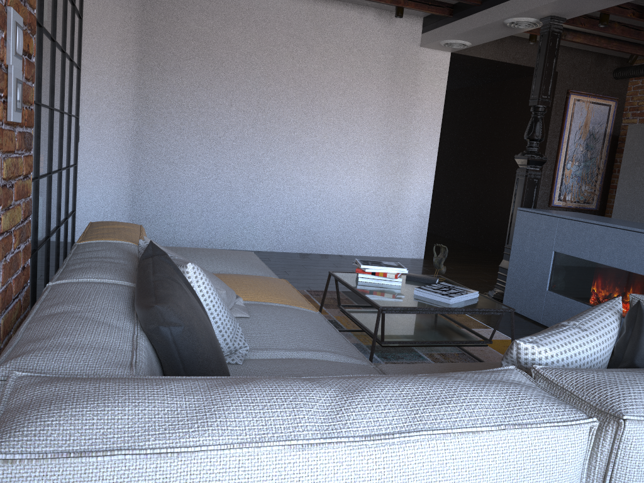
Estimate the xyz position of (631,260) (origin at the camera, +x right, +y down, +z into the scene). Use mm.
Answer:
(1915, 92, 3448)

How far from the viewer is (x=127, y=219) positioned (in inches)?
223

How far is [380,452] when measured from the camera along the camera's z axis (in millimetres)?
893

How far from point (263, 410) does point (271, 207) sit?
525 centimetres

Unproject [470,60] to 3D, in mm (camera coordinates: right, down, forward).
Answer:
(1793, -2232, 6750)

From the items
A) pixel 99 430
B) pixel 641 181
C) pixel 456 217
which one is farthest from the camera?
pixel 456 217

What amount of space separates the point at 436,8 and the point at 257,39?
182 cm

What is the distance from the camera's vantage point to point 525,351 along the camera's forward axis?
4.30 feet

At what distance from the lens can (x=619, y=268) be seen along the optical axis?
3530mm

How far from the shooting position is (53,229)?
11.6 feet

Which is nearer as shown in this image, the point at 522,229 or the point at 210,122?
the point at 522,229

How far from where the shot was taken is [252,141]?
5.89 metres

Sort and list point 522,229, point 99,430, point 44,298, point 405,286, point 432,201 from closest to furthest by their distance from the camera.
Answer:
point 99,430, point 44,298, point 405,286, point 522,229, point 432,201

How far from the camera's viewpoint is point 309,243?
628 cm

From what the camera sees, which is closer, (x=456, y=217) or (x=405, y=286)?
(x=405, y=286)

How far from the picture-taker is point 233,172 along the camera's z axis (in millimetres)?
5888

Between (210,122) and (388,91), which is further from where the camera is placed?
(388,91)

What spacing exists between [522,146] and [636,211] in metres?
1.77

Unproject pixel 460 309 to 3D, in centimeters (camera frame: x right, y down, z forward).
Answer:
(68, 32, 274)

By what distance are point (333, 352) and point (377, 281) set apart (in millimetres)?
1199

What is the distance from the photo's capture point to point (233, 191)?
5.93m

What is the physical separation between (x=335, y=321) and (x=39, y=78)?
2212mm

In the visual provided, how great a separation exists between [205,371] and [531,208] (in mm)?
3796
